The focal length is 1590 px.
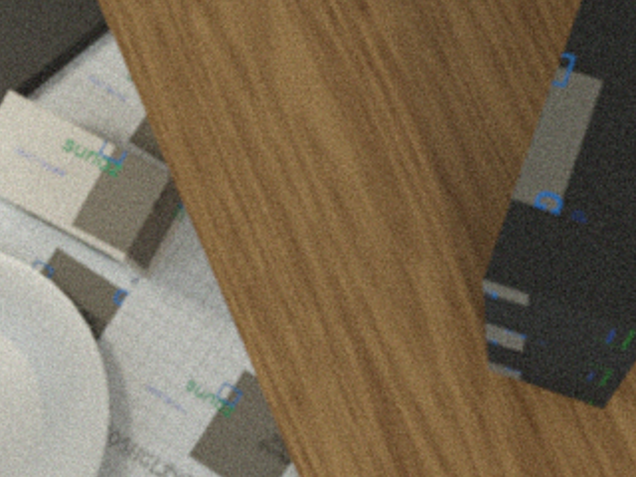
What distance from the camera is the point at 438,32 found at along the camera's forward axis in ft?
1.805

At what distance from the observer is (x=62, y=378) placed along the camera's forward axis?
1103 mm

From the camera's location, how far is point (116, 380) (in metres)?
1.109

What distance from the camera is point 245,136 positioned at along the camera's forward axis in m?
0.550
